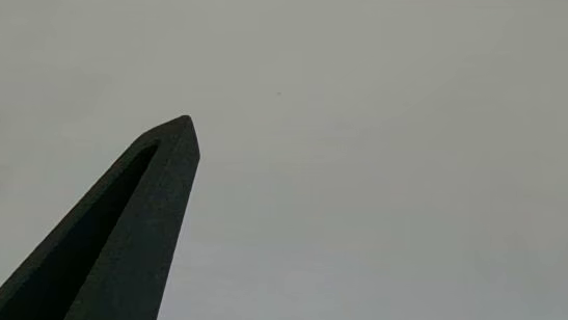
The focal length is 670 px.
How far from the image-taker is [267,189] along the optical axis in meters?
0.44

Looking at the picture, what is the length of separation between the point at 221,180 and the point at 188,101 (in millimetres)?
96

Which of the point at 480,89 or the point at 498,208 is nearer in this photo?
the point at 498,208

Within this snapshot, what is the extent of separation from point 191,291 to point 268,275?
0.04 metres

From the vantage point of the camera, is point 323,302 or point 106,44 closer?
point 323,302

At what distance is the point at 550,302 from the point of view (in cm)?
34.7

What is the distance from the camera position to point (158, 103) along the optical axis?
20.41 inches

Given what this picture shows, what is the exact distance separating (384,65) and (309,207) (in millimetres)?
172

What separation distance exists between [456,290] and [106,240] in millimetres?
293

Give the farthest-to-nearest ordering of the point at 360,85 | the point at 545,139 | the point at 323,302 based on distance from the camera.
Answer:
the point at 360,85 > the point at 545,139 > the point at 323,302

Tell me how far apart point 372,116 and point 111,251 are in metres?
0.41

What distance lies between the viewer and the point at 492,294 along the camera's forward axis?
356mm

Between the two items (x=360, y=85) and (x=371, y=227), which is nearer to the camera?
(x=371, y=227)

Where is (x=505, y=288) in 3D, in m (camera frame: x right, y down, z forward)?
(0.123, 0.071, 0.359)

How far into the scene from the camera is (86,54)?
58.1 centimetres

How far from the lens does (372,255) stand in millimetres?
386

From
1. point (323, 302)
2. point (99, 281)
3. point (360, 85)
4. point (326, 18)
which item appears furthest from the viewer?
point (326, 18)

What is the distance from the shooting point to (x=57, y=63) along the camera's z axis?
1.875 feet

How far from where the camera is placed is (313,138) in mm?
472

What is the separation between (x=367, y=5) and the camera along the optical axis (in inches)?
24.39

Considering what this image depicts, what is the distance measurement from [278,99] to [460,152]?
14.5cm

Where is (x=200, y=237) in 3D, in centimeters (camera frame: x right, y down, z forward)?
(-4.7, 4.6, 40.9)

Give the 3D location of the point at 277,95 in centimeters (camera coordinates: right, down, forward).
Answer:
(-0.3, -4.9, 51.6)
